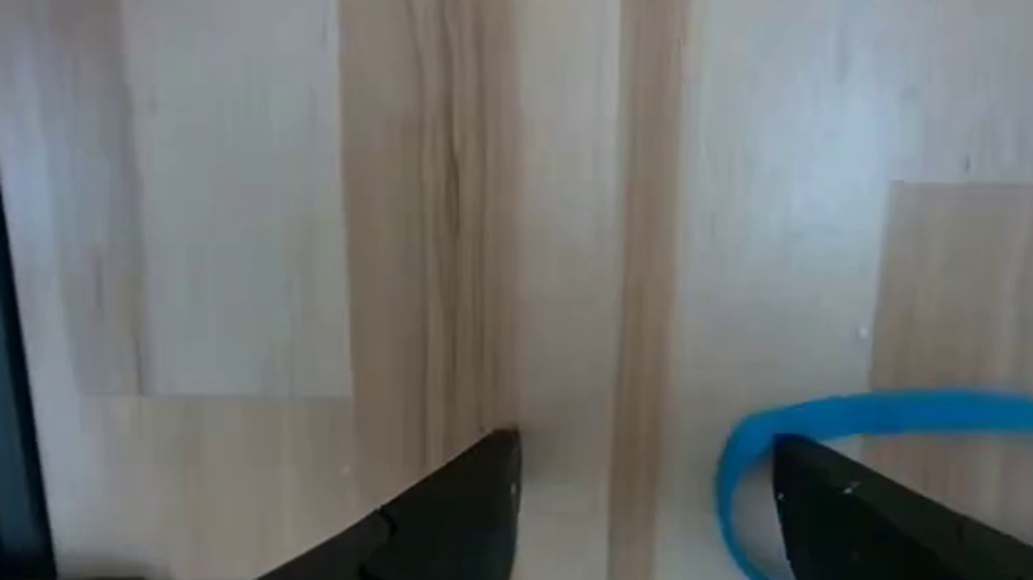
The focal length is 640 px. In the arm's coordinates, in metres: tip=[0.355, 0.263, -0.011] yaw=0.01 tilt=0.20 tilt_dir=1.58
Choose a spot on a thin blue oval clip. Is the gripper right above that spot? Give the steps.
Thin blue oval clip: pixel (946, 412)
Spot straight below the gripper: (649, 458)
Gap right in the picture ≈ 0.049 m
Gap up in the picture ≈ 0.009 m
Picture right, in the arm's axes = (cos(yaw), sin(yaw)) = (cos(0.01), sin(0.01)) = (1.000, 0.010)
Picture up, in the arm's axes = (-sin(yaw), cos(yaw)) = (-0.010, 1.000)
Move = gap right × picture right + gap up × picture up = 0.049 × (1.000, 0.010) + 0.009 × (-0.010, 1.000) = (0.049, 0.009) m
Target = tip + move = (0.355, 0.263) + (0.049, 0.009) = (0.404, 0.272) m
Distance to move = √(0.049² + 0.009²) = 0.050 m
Lined up (within 0.02 m)? 0.050 ≥ 0.02, so no
